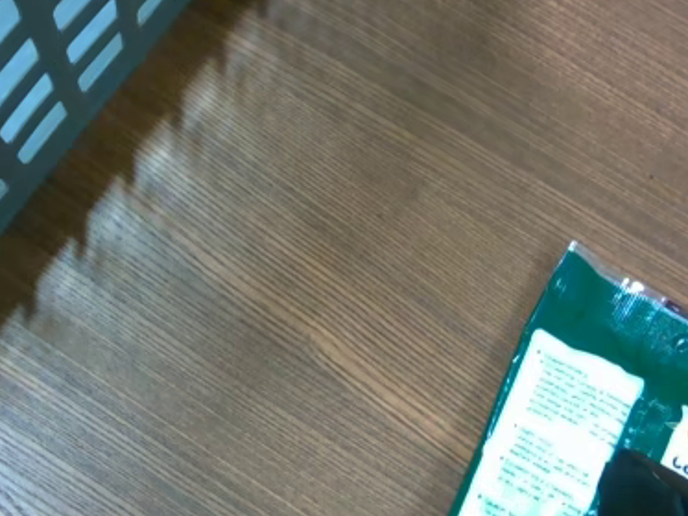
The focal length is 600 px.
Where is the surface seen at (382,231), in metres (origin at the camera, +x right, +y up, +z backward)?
(0.018, 0.013, -0.286)

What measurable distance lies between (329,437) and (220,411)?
4.9cm

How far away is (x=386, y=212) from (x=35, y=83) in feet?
0.524

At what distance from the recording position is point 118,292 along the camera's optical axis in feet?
0.858

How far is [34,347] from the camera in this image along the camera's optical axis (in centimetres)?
25.1

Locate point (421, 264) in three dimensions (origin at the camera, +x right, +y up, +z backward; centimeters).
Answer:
(3.6, -0.3, -28.5)

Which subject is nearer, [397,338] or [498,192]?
[397,338]

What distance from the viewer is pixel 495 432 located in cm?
26.0

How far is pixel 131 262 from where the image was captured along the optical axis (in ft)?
0.871

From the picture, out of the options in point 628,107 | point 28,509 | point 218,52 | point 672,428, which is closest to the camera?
point 28,509

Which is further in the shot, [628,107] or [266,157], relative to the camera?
[628,107]

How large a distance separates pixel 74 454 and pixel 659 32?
0.361 m

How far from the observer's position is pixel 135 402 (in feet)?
0.825

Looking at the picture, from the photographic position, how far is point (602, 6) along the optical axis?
0.335 meters

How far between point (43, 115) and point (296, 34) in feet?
0.458

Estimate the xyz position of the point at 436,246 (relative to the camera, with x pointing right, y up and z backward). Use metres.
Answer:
(0.043, 0.006, -0.289)

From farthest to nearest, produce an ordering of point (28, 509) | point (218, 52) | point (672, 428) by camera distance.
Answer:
point (218, 52) → point (672, 428) → point (28, 509)

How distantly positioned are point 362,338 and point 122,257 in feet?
0.377

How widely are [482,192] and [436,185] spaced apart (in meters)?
0.023

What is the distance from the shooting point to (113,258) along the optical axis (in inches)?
10.42

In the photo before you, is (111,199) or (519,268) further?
(519,268)

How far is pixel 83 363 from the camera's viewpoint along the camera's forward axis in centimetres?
25.2

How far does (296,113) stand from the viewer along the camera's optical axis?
0.966 ft
